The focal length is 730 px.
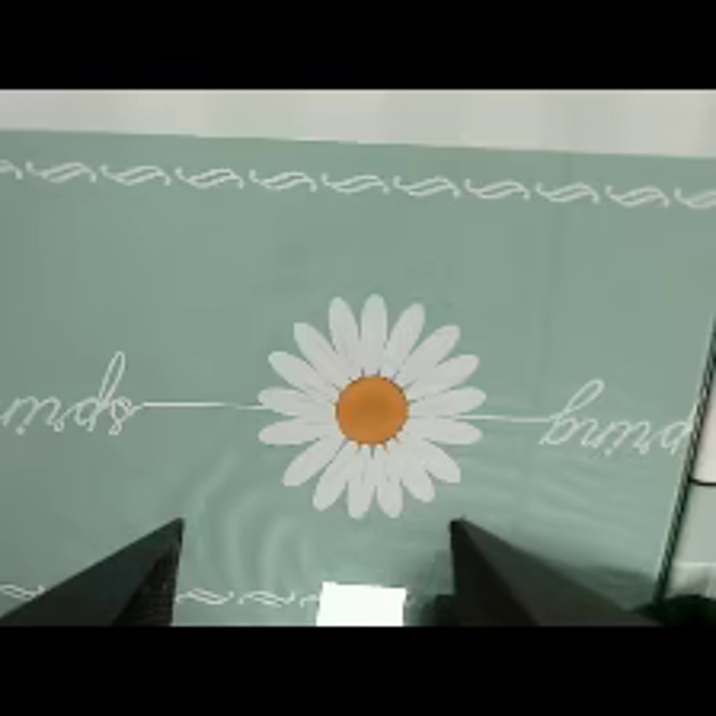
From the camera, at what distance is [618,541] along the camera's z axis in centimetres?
42.0

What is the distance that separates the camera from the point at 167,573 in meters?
0.18

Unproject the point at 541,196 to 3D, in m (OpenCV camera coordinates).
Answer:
(0.115, -0.102, 0.367)

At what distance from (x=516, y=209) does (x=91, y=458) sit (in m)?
0.25

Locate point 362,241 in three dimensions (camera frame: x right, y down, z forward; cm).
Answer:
(2.6, -8.0, 36.8)

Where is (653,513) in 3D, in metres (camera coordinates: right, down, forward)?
(0.194, 0.064, 0.416)

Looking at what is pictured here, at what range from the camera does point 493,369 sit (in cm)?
38.8

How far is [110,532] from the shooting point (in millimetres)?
399

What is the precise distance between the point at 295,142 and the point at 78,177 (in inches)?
4.17

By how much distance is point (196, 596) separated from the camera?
1.352 feet

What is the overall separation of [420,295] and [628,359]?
11.8cm

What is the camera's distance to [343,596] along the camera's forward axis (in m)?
0.42

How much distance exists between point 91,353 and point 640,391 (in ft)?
0.96

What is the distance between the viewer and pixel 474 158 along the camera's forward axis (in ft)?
1.18

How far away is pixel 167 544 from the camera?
176mm

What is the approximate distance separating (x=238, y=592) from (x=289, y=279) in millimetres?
178

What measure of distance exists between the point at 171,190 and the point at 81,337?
86mm

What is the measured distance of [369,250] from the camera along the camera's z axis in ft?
1.21
